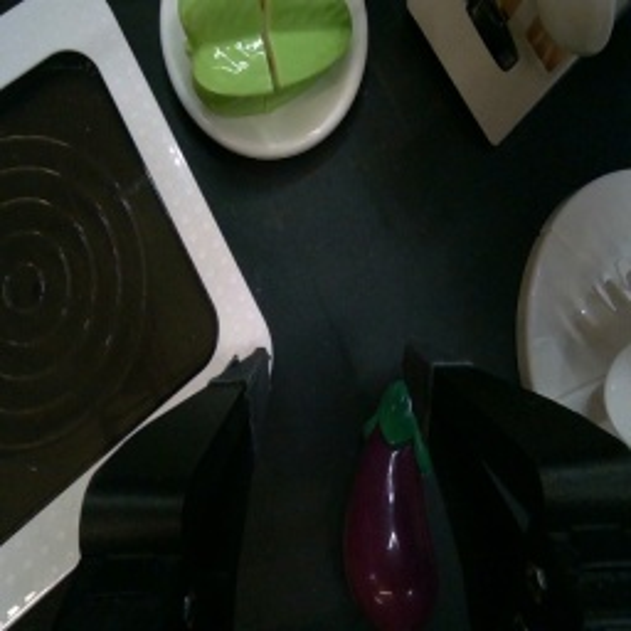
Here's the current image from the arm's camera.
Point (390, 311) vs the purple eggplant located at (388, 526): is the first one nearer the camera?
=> no
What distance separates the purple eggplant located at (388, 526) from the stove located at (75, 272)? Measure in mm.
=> 150mm
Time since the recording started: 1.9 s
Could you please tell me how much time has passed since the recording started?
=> 1.9 seconds have passed since the recording started.
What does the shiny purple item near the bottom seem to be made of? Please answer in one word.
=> Plastic
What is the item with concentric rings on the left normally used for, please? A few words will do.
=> Cooking or heating food
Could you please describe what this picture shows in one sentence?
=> A robot gripper's two black jaws are over a dark surface with a toy eggplant, a green vegetable-like toy on a white plate, a stove-like panel with a white frame, and some other pale items around the edges.
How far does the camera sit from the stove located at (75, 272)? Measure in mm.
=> 159mm
